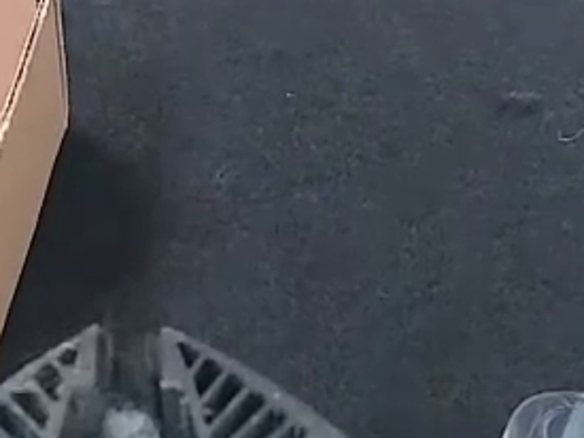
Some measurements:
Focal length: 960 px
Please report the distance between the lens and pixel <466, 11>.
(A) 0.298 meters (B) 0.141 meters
A
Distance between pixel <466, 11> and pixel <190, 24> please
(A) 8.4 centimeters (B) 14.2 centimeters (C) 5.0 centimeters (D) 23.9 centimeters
A
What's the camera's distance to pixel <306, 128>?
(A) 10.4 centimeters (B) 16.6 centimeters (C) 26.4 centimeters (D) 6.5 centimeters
C
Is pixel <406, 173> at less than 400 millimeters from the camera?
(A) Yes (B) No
A
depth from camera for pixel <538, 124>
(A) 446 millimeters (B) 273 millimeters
B
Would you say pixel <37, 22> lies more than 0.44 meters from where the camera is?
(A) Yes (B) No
B
